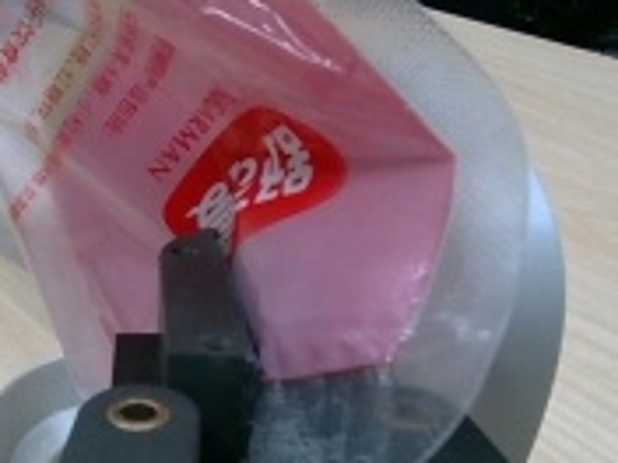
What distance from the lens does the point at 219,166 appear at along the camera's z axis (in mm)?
112

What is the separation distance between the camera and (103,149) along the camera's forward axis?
0.132 meters

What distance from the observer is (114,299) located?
137mm

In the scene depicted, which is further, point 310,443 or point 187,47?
point 187,47

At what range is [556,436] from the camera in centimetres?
29.2

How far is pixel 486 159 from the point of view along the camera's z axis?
85 millimetres

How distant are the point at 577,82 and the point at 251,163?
44.7cm

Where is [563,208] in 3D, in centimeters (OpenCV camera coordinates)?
(12.1, -1.1, 40.4)

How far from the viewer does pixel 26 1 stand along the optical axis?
0.129m

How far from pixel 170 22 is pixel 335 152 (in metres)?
0.033

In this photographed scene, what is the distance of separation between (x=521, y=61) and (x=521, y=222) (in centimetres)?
48.5

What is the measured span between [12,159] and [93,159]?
27 mm

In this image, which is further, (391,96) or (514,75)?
(514,75)

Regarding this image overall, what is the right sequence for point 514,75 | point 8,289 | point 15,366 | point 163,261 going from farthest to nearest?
point 514,75 → point 8,289 → point 15,366 → point 163,261

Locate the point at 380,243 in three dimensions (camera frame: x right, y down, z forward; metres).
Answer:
(0.007, 0.001, 0.086)

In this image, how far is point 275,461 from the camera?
2.94 inches

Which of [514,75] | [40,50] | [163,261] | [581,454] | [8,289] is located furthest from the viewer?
[514,75]

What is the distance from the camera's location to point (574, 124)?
1.542 feet

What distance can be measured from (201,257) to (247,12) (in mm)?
32

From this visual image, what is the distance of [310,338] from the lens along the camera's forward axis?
0.083 metres

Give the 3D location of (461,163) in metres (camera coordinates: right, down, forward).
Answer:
(0.016, -0.007, 0.086)

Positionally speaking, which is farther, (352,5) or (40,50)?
(40,50)
